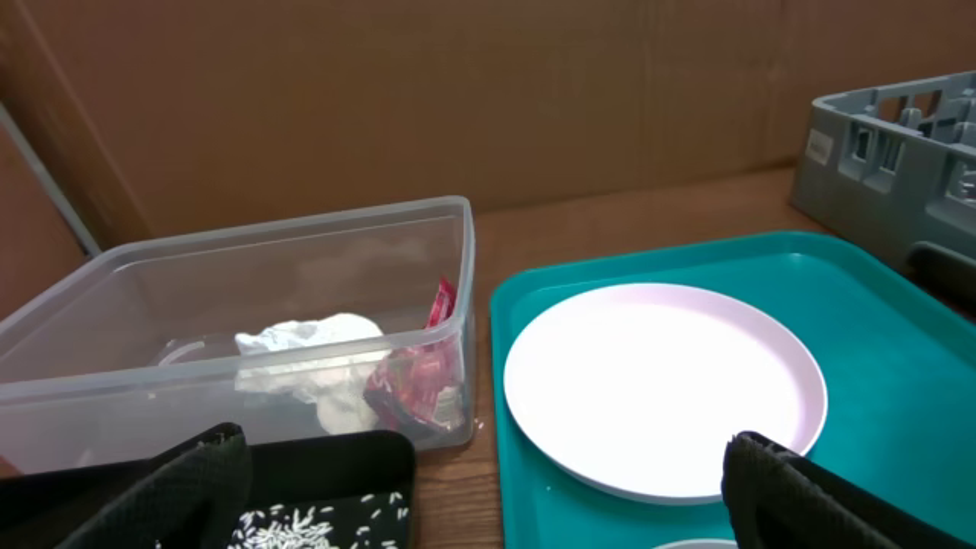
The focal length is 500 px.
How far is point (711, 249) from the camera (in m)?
0.435
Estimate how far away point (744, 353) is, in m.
0.324
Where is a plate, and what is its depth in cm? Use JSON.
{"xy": [656, 388], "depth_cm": 31.6}
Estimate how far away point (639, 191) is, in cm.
60.1
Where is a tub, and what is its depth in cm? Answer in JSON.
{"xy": [92, 330], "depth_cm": 38.2}
